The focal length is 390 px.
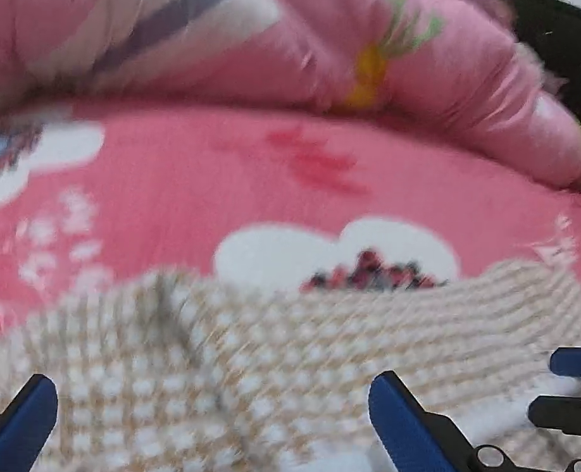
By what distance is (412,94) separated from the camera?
1.660ft

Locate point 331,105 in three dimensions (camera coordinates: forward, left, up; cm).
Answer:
(48.7, -5.8, 16.9)

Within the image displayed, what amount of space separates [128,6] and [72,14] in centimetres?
6.1

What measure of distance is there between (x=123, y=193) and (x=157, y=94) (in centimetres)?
21.3

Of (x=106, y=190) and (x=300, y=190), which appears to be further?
(x=300, y=190)

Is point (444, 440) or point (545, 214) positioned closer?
point (444, 440)

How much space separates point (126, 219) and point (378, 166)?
10.56 inches

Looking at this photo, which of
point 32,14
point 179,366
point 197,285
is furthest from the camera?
point 32,14

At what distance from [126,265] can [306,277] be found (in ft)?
0.381

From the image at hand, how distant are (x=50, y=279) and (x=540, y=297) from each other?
1.058 feet

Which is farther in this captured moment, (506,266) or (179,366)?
(506,266)

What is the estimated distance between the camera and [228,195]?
1.012 feet

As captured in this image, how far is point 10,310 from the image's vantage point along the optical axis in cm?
17.7

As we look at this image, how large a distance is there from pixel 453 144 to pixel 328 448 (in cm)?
52.7

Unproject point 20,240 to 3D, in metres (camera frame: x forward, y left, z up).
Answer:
(0.223, 0.185, 0.001)

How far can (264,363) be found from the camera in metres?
0.143

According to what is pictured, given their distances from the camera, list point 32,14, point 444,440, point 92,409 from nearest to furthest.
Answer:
1. point 444,440
2. point 92,409
3. point 32,14

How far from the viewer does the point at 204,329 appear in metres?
0.152

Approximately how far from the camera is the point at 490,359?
0.182 meters

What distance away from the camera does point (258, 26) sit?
1.299ft

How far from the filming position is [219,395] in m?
0.135

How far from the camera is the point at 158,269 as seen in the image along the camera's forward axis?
231 millimetres

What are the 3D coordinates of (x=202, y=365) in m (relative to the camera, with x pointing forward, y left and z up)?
(0.145, 0.034, -0.051)
